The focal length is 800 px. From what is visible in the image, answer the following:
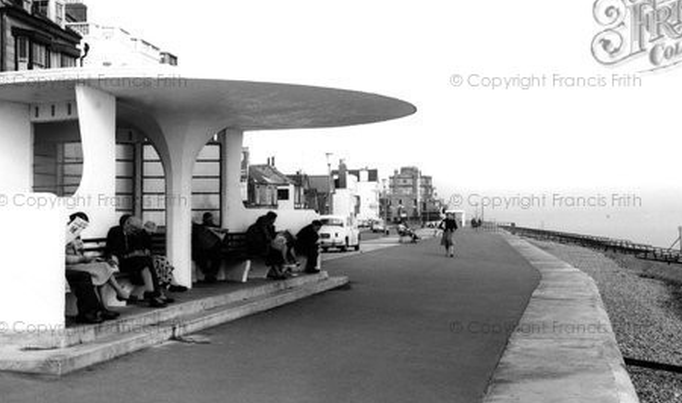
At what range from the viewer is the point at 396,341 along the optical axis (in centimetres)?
1006

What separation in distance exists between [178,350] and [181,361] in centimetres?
62

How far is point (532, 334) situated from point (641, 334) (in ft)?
27.4

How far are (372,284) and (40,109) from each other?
340 inches

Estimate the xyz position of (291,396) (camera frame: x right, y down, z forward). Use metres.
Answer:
(-0.43, 1.70, 6.98)

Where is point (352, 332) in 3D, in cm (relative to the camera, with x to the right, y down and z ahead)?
(15, 177, 1078)

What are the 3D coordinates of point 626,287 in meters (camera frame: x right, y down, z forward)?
(10.44, 3.13, 29.15)

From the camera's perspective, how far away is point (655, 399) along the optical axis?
10942mm

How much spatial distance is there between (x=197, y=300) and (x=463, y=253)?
2364 centimetres

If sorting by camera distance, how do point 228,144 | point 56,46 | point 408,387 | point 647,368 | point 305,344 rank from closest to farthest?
point 408,387, point 305,344, point 647,368, point 228,144, point 56,46

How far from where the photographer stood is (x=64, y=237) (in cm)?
854

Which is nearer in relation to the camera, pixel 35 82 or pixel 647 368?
pixel 35 82

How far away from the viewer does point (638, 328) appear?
1890cm

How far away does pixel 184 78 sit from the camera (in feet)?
35.4

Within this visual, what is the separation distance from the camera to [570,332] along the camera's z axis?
1094cm

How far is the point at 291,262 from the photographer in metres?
17.0

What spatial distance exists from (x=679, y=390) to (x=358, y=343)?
202 inches

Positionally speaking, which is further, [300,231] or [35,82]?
[300,231]

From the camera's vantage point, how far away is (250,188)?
2932 inches

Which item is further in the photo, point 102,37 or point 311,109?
point 102,37

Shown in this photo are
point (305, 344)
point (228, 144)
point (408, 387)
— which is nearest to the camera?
point (408, 387)

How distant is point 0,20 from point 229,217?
1747 centimetres

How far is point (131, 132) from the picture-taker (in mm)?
14974
